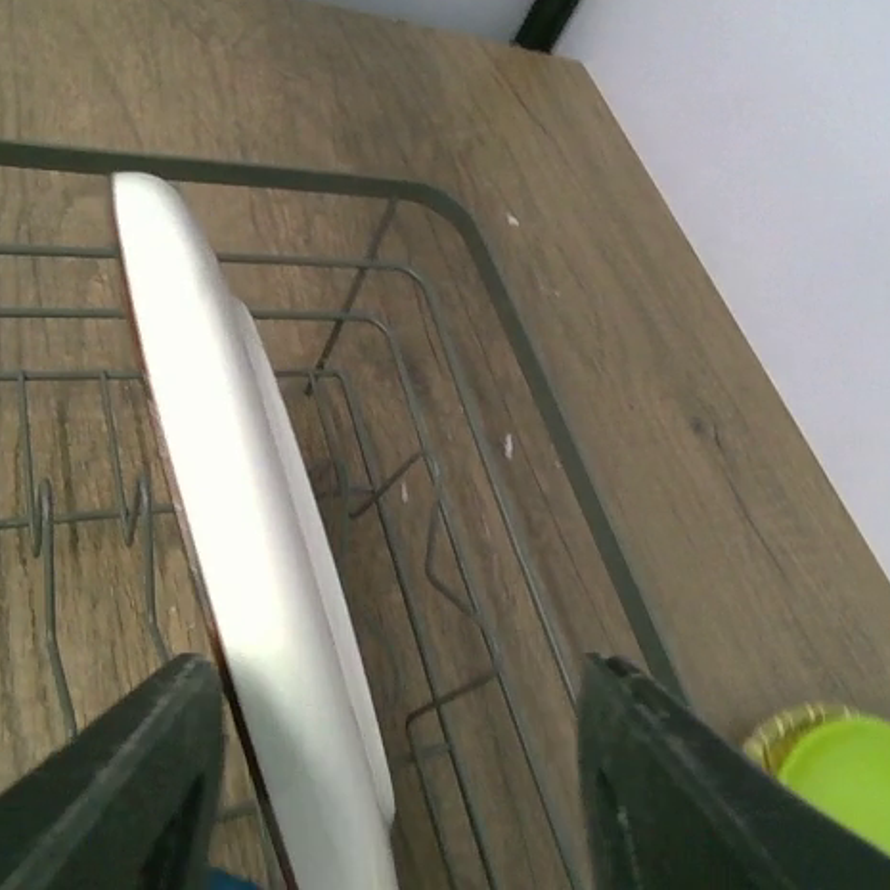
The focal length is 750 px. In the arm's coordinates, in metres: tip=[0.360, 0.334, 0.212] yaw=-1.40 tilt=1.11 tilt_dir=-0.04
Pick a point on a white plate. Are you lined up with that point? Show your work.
White plate: pixel (247, 511)
Where the gripper would land if lowered vertically: (165, 861)
Gap right in the picture ≈ -0.022 m (measured in the arm's xy plane; from this camera angle, the point appears right of the landing spot)
Gap up in the picture ≈ 0.026 m
Picture right, in the arm's axes = (cos(yaw), sin(yaw)) = (cos(-1.40), sin(-1.40)) = (0.170, -0.985)
Picture up, in the arm's axes = (-sin(yaw), cos(yaw)) = (0.985, 0.170)
Move = gap right × picture right + gap up × picture up = -0.022 × (0.170, -0.985) + 0.026 × (0.985, 0.170) = (0.022, 0.026) m
New position = tip + move = (0.360, 0.334) + (0.022, 0.026) = (0.382, 0.360) m
Length of the move = √(0.022² + 0.026²) = 0.034 m
Lined up (within 0.02 m)? 0.034 ≥ 0.02, so no
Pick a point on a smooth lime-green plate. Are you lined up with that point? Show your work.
Smooth lime-green plate: pixel (864, 770)
Where the gripper would land if lowered vertically: (165, 861)
Gap right in the picture ≈ 0.303 m
Gap up in the picture ≈ 0.049 m
Picture right, in the arm's axes = (cos(yaw), sin(yaw)) = (cos(-1.40), sin(-1.40)) = (0.170, -0.985)
Picture up, in the arm's axes = (-sin(yaw), cos(yaw)) = (0.985, 0.170)
Move = gap right × picture right + gap up × picture up = 0.303 × (0.170, -0.985) + 0.049 × (0.985, 0.170) = (0.100, -0.290) m
New position = tip + move = (0.360, 0.334) + (0.100, -0.290) = (0.460, 0.044) m
Length of the move = √(0.100² + (-0.290)²) = 0.307 m
Lined up (within 0.02 m)? 0.307 ≥ 0.02, so no
